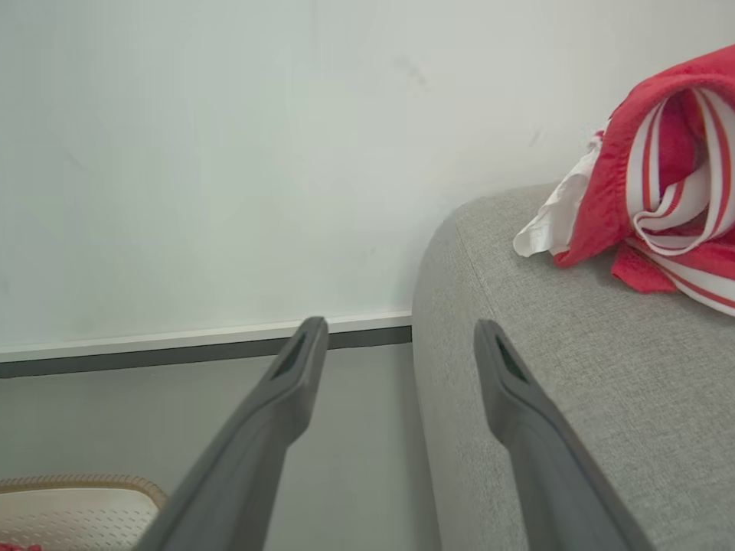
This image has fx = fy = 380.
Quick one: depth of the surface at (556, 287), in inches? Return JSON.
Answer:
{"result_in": 9.1}
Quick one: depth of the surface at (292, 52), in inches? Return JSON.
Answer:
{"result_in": 17.0}
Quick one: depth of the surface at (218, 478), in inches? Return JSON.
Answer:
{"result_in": 2.4}
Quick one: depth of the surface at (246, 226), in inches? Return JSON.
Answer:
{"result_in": 21.6}
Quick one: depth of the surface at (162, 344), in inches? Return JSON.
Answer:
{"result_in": 25.7}
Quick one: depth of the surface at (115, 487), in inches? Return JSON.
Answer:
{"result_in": 14.0}
